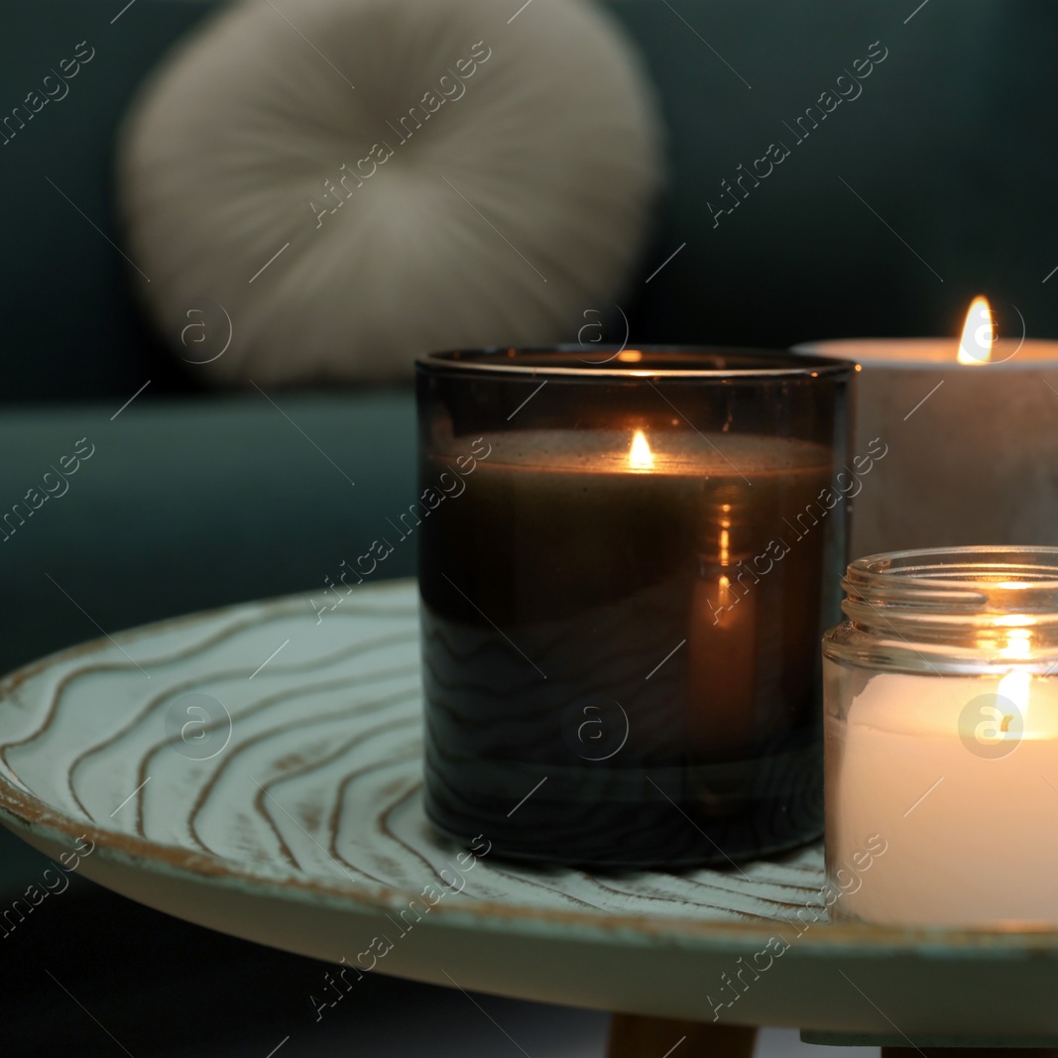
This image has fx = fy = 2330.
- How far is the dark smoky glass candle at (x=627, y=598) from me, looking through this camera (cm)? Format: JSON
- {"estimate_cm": 43.7}
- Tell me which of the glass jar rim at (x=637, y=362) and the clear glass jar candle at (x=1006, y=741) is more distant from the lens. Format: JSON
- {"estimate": "glass jar rim"}
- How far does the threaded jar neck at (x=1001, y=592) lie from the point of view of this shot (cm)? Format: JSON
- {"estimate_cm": 40.8}
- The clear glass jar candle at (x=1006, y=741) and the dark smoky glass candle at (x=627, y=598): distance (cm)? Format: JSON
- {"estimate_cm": 7.9}
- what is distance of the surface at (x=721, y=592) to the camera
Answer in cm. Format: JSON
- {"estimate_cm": 44.0}
